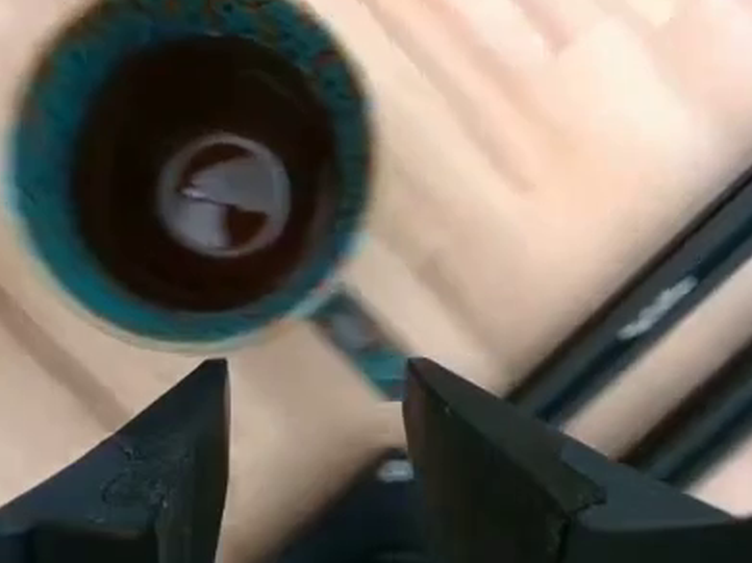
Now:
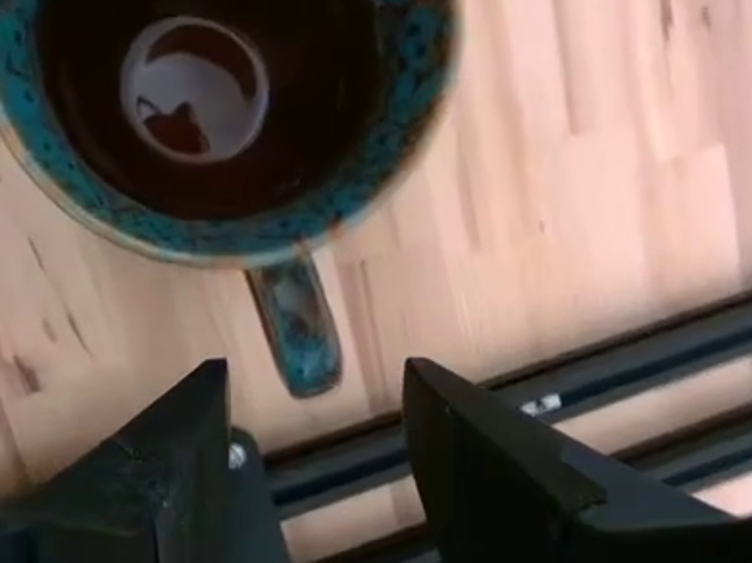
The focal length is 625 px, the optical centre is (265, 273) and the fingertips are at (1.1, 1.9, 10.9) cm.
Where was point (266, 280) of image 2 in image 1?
[323, 322]
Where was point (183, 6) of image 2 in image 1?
[183, 137]
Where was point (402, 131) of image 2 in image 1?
[358, 158]
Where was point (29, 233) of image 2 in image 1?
[157, 373]
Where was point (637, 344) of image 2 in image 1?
[742, 193]
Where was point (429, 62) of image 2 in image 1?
[352, 99]
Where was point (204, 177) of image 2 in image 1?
[270, 253]
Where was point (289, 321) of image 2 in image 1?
[363, 347]
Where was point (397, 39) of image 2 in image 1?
[323, 95]
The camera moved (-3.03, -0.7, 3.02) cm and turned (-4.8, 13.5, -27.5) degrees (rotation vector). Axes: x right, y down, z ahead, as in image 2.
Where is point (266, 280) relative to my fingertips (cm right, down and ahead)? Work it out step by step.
In image 1: (323, 322)
Lens distortion: small
Corrected for the turn = (323, 322) rotated by (4.8, -13.5, 27.5) degrees = (164, 258)
Disparity in x = 164 - 266 = -102 px
Pixels from centre = 164 - 265 = -101 px
Depth = (focal length * move right - pixels from centre * move ahead) / disparity = (625 * (-3.03) - (-101) * 3.02) / (-102) = (-1893.75 - (-305.02)) / (-102) = -1588.73 / (-102) = 15.6 cm
Right of the camera = (x - centre x) * depth / focal length = (266 - 265) * 15.6 / 625 = 0.0 cm
Down from the camera = (y - centre y) * depth / focal length = (280 - 273) * 15.6 / 625 = 0.2 cm
From the fingertips = (right, down, depth) - fingertips = (0.0, 0.2, 15.6) - (1.1, 1.9, 10.9) = (-1.1, -1.7, 4.7) cm
Is that point where the fingertips would close? no
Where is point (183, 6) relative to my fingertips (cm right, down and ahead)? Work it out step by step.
In image 1: (183, 137)
Lens distortion: small
Corrected for the turn = (183, 137) rotated by (4.8, -13.5, 27.5) degrees = (120, 14)
Disparity in x = 120 - 183 = -63 px
Pixels from centre = 120 - 265 = -145 px
Depth = (focal length * move right - pixels from centre * move ahead) / disparity = (625 * (-3.03) - (-145) * 3.02) / (-63) = (-1893.75 - (-437.9)) / (-63) = -1455.85 / (-63) = 23.1 cm
Right of the camera = (x - centre x) * depth / focal length = (183 - 265) * 23.1 / 625 = -3.0 cm
Down from the camera = (y - centre y) * depth / focal length = (6 - 273) * 23.1 / 625 = -9.9 cm
From the fingertips = (right, down, depth) - fingertips = (-3.0, -9.9, 23.1) - (1.1, 1.9, 10.9) = (-4.1, -11.8, 12.2) cm
Is that point where the fingertips would close? no
